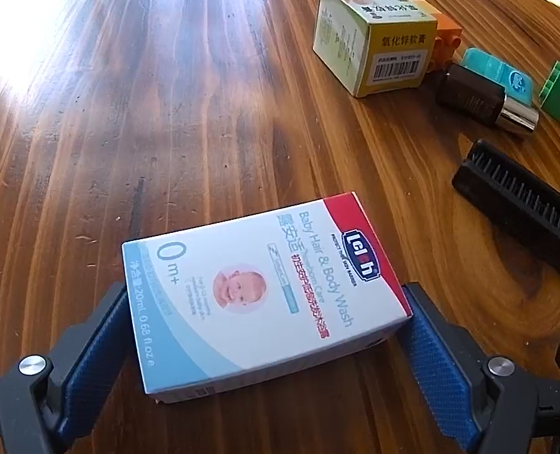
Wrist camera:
For the point at 531,156 and the point at 363,316, how much farther from the camera is the first?

7.5cm

What's the camera's distance to the point at 469,5?

28.2cm

What's the depth to the point at 175,88?

18.4cm

I'd like the distance from the camera to the point at 348,118.

17.9cm

In the actual world, the point at 531,156 is how far from the point at 427,347?

14.6cm

depth from camera for the point at 239,182

15.4cm

